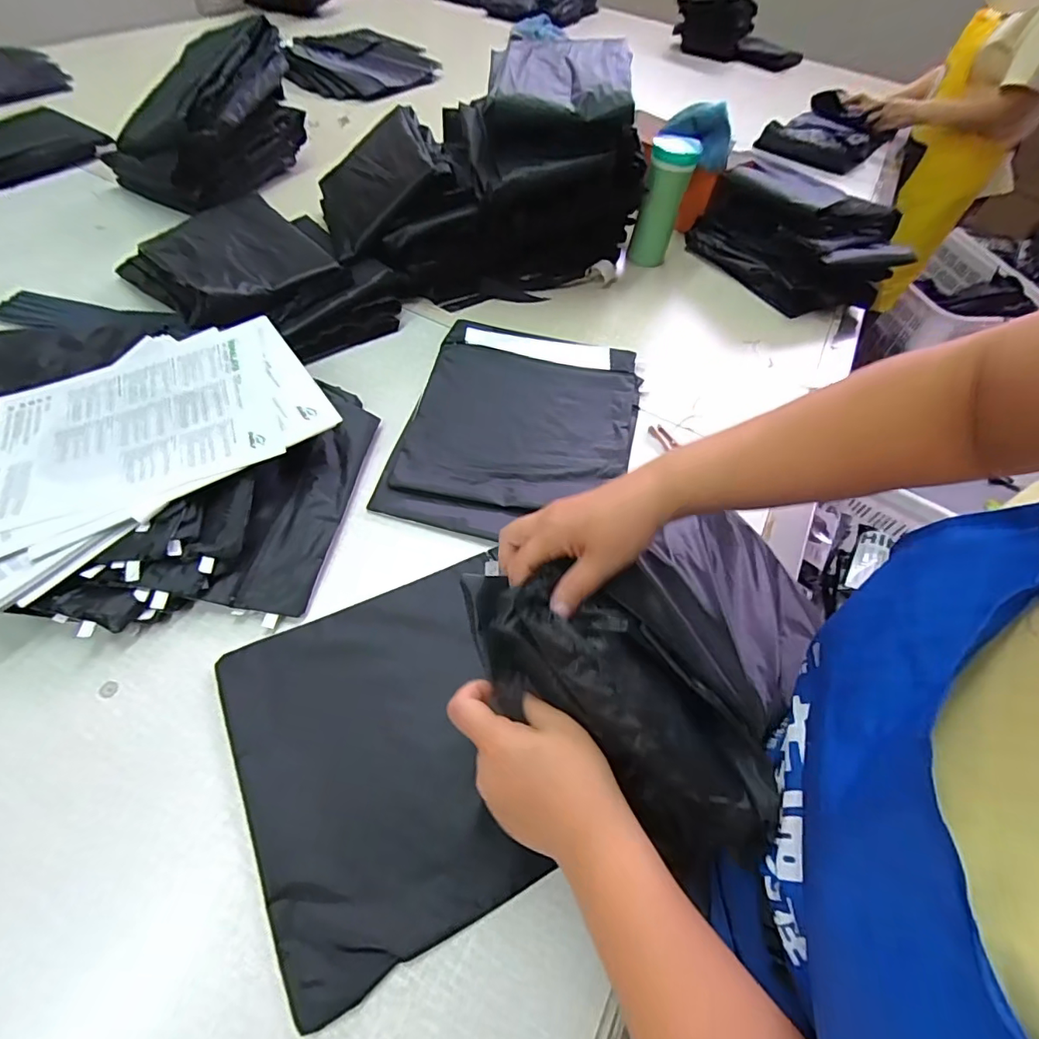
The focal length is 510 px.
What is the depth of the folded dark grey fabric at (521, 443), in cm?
65.7
